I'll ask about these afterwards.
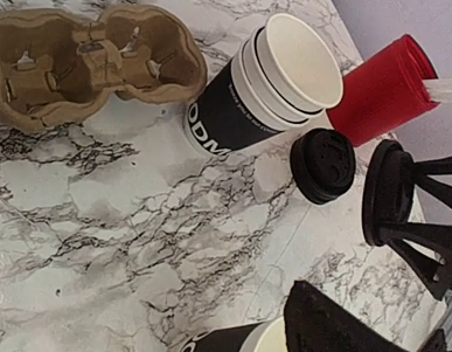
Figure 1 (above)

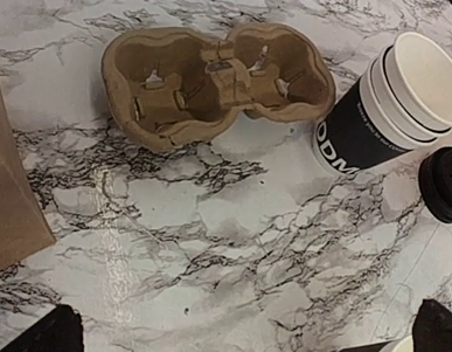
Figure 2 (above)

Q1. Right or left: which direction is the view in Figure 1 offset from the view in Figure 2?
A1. right

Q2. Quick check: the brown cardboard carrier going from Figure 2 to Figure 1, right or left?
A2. left

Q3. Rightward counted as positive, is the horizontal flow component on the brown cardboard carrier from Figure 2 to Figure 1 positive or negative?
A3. negative

